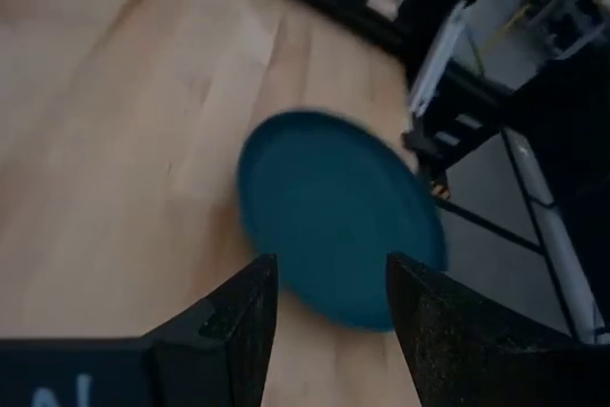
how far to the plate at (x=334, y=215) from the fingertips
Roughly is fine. 21 cm.
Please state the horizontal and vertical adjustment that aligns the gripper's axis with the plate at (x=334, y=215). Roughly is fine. 2 cm right / 6 cm down.
